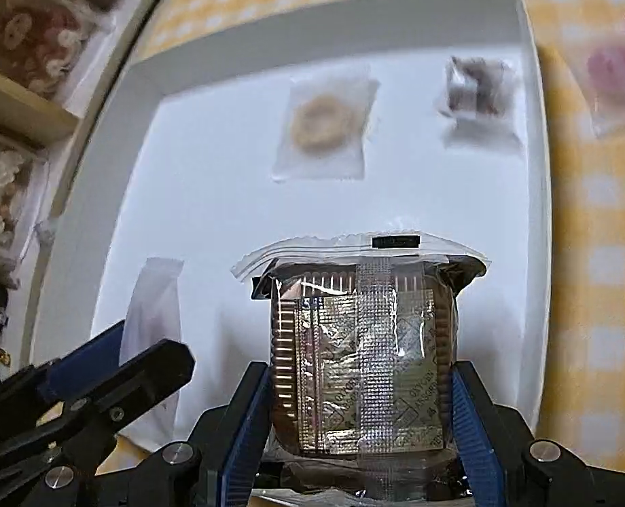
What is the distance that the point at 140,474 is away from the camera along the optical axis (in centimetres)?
7.0

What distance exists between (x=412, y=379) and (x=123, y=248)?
26.5cm

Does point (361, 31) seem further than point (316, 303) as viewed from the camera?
Yes

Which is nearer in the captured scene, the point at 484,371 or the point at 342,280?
the point at 342,280

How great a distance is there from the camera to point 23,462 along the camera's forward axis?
8.9 centimetres

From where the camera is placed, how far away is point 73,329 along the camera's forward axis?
0.280m

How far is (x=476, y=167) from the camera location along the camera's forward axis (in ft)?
0.644

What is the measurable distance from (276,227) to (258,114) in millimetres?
89

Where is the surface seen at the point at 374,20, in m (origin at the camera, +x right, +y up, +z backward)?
(0.034, 0.141, -0.224)

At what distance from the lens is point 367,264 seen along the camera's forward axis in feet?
0.396

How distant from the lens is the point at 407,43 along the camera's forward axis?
0.231 m

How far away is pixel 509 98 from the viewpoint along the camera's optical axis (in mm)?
193

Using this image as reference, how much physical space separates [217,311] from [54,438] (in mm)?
147

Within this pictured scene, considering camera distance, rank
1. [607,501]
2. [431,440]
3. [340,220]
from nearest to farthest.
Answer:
[607,501]
[431,440]
[340,220]

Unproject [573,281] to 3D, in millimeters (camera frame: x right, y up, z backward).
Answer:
(116, -12, -161)

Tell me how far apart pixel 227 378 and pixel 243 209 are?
0.102 meters

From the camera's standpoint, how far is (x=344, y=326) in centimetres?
11.4

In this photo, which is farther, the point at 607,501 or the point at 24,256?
the point at 24,256

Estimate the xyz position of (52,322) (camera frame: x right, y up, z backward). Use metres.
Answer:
(-0.195, -0.049, -0.266)

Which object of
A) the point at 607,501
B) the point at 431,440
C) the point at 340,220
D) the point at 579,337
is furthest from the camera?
the point at 340,220

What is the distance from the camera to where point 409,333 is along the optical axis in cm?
11.1

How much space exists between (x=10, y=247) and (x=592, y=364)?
1.825ft

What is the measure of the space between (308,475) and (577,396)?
0.395ft
